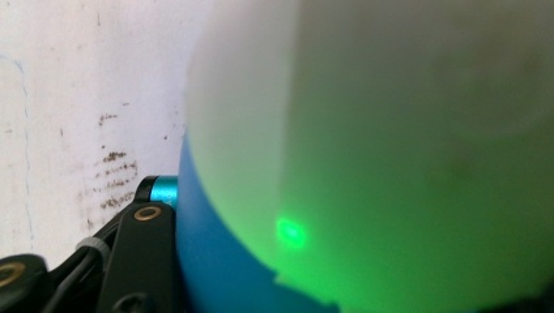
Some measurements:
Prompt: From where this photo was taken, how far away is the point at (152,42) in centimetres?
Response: 24.4 cm.

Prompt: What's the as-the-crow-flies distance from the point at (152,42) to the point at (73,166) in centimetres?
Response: 12.0 cm.

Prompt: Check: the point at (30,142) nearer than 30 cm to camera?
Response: Yep.

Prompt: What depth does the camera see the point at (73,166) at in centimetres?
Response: 21.0 cm.

